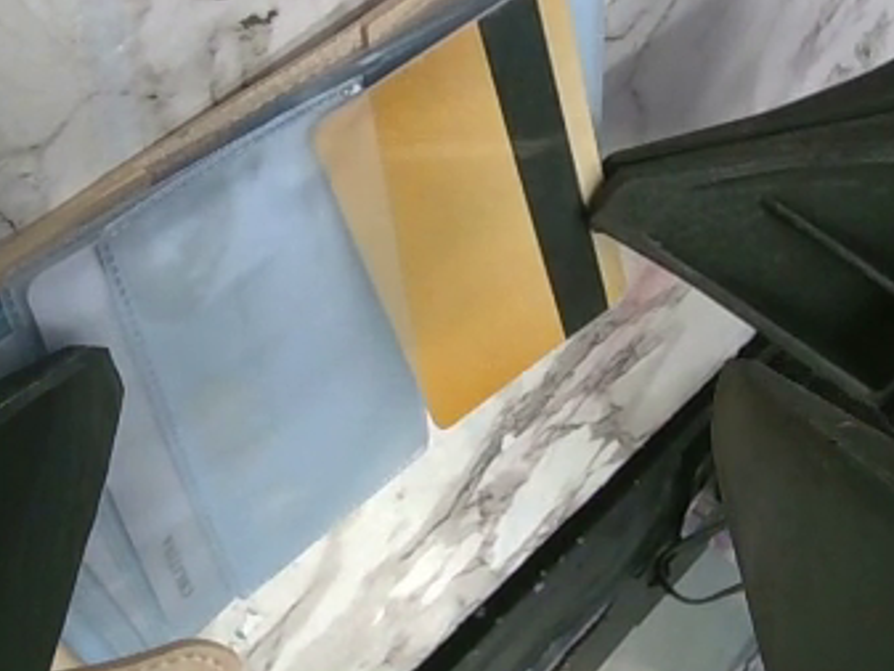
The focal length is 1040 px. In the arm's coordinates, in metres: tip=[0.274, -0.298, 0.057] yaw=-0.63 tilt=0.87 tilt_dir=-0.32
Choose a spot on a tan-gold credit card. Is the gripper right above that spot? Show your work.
Tan-gold credit card: pixel (465, 165)
Where the gripper would land: (244, 288)
Error right in the picture: about 0.045 m
Error up in the picture: about 0.006 m
Picture right, in the arm's axes = (cos(yaw), sin(yaw)) = (cos(-0.63), sin(-0.63)) = (0.808, -0.589)
Picture up, in the arm's axes = (-sin(yaw), cos(yaw)) = (0.589, 0.808)
Move = error right * picture right + error up * picture up = 0.045 * (0.808, -0.589) + 0.006 * (0.589, 0.808) = (0.040, -0.022) m
Goal = tip + move = (0.274, -0.298) + (0.040, -0.022) = (0.314, -0.320) m
Length of the move = sqrt(0.040^2 + (-0.022)^2) = 0.046 m
Lined up (within 0.02 m)? 0.046 >= 0.02, so no
